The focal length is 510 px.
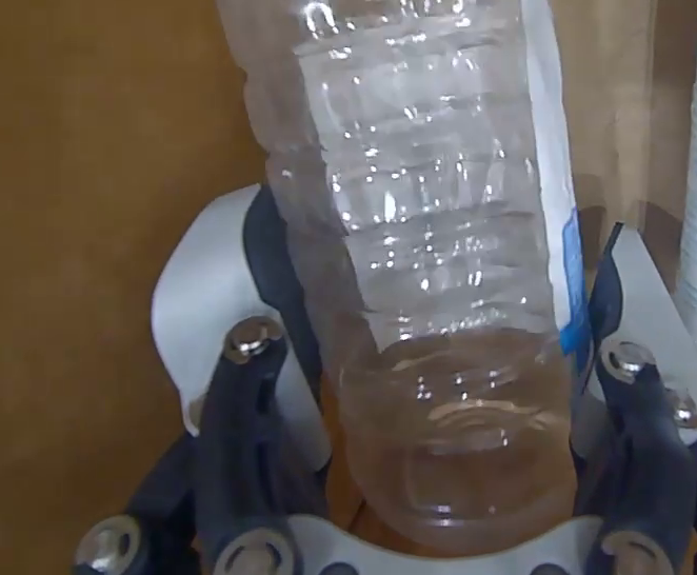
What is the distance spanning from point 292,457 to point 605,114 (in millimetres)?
106

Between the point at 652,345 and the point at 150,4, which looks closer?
the point at 652,345

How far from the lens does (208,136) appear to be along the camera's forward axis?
141 mm

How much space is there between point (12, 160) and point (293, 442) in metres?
0.075

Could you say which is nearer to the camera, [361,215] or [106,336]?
[361,215]

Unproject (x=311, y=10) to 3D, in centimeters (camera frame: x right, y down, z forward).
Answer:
(-0.6, -4.3, 7.6)

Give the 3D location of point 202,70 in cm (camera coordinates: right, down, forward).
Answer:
(-4.0, -5.9, 14.0)

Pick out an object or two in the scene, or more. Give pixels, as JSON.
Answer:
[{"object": "clear bottle", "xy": [393, 91]}]

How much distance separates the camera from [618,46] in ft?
0.345

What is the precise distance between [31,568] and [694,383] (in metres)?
0.124

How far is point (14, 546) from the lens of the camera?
0.102m

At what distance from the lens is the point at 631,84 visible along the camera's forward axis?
0.355 feet

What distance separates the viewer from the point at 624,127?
11.4 centimetres

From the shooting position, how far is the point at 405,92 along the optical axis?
0.079m

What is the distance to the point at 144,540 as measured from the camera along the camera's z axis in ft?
0.250

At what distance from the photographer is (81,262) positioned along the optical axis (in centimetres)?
11.4

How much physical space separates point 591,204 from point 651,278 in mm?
35

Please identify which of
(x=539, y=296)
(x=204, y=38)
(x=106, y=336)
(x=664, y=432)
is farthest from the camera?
(x=204, y=38)
